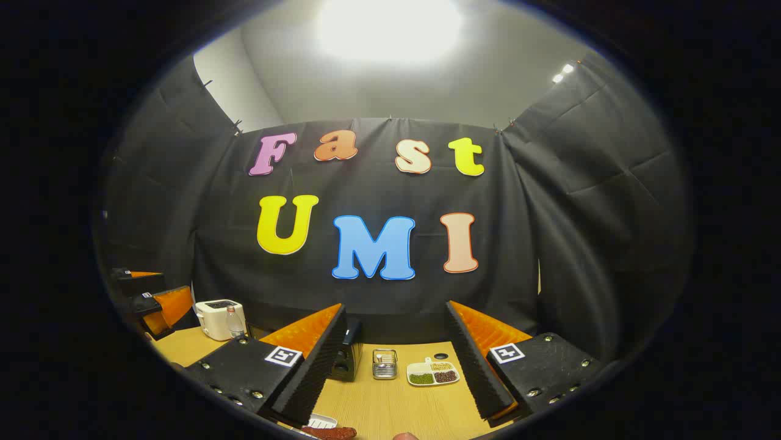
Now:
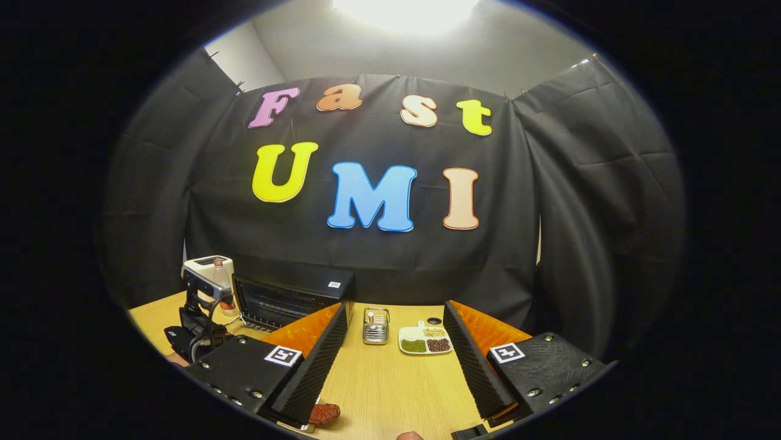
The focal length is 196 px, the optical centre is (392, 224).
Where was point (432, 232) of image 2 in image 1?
[434, 277]
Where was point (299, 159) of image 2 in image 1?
[301, 213]
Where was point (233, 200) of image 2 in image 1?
[240, 249]
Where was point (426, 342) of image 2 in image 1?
[433, 375]
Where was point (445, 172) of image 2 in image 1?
[442, 219]
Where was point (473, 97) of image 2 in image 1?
[463, 135]
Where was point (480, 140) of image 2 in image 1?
[473, 180]
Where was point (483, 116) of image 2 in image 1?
[475, 154]
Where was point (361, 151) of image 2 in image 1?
[360, 203]
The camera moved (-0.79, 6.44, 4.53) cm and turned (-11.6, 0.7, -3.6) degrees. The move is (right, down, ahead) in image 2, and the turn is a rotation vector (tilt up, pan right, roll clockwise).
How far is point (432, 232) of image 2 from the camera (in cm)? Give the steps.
Same point in image 1: (434, 277)
Lens distortion: too large to triangulate
Estimated depth ≈ 76.3 cm
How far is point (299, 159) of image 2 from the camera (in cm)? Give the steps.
Same point in image 1: (301, 213)
Lens distortion: too large to triangulate
Estimated depth ≈ 73.7 cm
